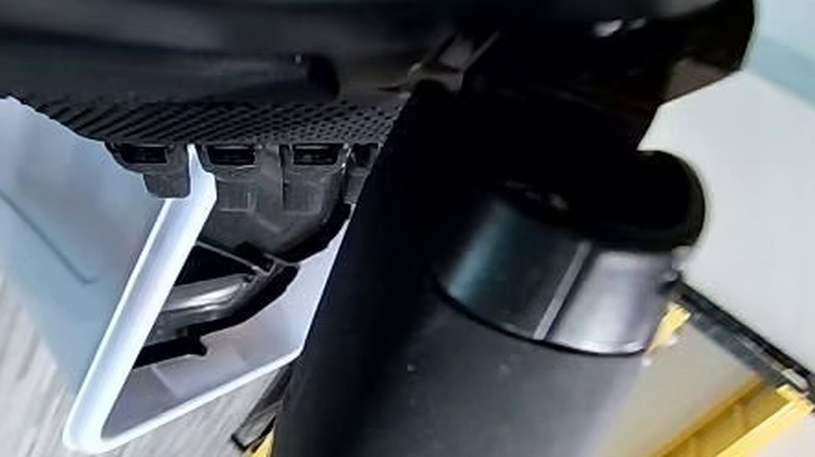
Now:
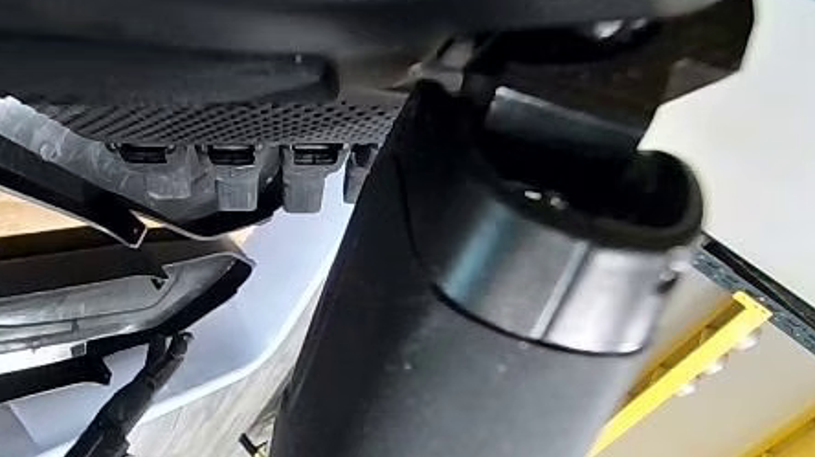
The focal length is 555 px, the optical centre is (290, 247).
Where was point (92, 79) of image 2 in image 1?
on the gripper
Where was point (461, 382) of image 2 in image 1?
on the gripper
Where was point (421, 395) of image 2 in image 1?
on the gripper
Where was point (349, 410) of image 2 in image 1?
on the gripper
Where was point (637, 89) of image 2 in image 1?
on the gripper
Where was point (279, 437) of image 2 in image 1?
on the gripper
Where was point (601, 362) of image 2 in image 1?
on the gripper
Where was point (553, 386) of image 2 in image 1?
on the gripper
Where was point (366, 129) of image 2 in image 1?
on the gripper
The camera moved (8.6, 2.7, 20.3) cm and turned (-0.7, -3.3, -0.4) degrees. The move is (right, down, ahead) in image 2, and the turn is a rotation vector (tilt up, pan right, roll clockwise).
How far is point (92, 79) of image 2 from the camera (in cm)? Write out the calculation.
In image 1: it moves with the camera, so can't triangulate
Depth ≈ 5.6 cm
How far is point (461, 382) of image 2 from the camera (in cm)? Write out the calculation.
In image 1: it moves with the camera, so can't triangulate
Depth ≈ 6.1 cm
